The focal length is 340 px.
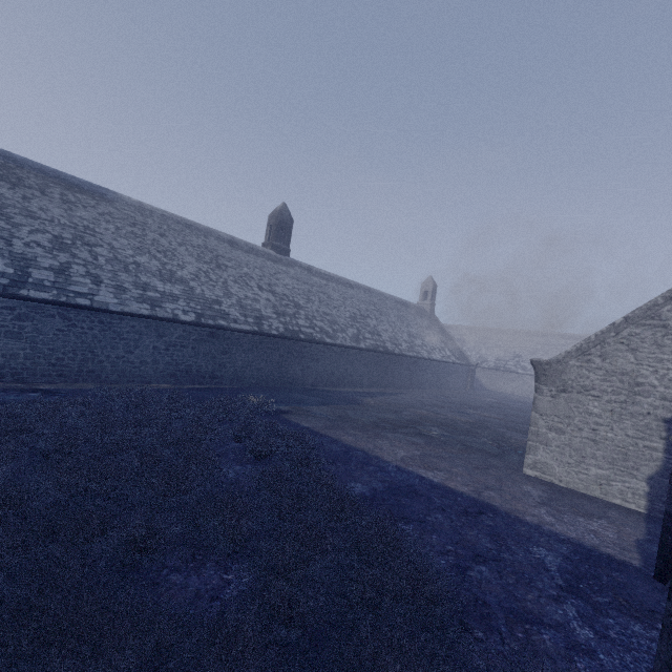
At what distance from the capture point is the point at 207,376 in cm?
1591

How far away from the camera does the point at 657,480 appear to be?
790 cm

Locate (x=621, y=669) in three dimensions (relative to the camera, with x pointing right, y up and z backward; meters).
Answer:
(2.92, -3.41, -3.44)

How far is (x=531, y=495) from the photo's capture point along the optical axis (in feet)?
26.3

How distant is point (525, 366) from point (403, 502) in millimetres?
43106

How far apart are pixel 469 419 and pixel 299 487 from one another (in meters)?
14.5

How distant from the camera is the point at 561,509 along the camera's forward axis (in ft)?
24.3

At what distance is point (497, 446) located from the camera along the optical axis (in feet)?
40.9

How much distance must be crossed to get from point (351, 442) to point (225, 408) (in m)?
3.95

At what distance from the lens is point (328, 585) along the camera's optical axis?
347 centimetres

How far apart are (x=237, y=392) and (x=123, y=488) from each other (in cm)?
1044

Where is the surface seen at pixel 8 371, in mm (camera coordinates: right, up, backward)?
(-10746, -1156, -11039)

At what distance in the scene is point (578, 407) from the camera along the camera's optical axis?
9016mm

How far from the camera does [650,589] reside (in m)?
4.91

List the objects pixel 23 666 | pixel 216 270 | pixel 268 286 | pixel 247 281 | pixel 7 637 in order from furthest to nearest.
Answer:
1. pixel 268 286
2. pixel 247 281
3. pixel 216 270
4. pixel 7 637
5. pixel 23 666

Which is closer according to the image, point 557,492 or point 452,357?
point 557,492

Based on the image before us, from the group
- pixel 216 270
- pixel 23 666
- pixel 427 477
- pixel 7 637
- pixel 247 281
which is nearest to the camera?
pixel 23 666

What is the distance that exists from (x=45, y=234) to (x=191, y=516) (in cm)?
1438

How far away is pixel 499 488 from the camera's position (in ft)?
26.6

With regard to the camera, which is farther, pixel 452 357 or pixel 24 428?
pixel 452 357

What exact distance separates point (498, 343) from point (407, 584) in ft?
166

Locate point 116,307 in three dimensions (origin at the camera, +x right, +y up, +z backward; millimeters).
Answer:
(-8475, 1112, -12945)

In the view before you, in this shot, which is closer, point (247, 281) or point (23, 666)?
point (23, 666)
